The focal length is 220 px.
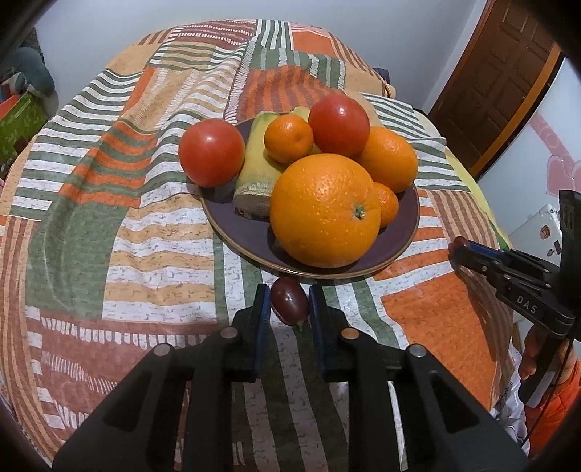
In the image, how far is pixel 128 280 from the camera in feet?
0.379

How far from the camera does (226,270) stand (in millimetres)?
137

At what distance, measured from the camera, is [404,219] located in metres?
0.170

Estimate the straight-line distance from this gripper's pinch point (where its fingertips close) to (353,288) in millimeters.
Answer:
45

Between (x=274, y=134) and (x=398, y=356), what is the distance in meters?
0.137

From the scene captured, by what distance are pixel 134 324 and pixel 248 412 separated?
0.084 metres

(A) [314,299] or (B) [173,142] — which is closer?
(A) [314,299]

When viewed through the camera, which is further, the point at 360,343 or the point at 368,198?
the point at 368,198

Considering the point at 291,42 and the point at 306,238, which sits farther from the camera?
the point at 291,42

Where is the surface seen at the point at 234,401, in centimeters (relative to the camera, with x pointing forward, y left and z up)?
(9.5, 3.1, -9.3)

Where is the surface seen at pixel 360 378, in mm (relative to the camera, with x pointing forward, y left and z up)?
(55, -21, -44)

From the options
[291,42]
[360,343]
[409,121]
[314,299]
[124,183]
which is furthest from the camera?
[291,42]

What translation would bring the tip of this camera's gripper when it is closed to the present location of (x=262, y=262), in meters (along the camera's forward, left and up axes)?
(0.002, 0.017, 0.018)

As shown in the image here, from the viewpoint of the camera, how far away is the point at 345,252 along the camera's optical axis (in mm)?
111

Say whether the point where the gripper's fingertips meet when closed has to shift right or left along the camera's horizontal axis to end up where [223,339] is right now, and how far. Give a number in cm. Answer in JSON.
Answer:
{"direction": "left", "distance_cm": 2.5}

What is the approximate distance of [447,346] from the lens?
119mm

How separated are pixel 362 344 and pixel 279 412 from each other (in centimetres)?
6.9

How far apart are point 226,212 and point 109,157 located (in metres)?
0.155

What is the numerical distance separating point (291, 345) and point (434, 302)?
119 millimetres

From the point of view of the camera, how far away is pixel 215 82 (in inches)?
9.49

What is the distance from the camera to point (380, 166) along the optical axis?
0.155m

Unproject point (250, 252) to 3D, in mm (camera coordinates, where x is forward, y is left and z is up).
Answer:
(133, 25, -11)

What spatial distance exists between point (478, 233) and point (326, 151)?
228 mm

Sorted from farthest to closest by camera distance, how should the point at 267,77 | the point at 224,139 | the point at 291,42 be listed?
the point at 291,42
the point at 267,77
the point at 224,139

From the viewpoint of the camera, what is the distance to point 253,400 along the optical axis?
3.78 inches

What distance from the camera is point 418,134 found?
0.301 meters

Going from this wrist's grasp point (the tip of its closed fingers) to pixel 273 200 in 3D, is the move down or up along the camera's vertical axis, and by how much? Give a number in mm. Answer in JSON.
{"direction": "up", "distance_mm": 52}
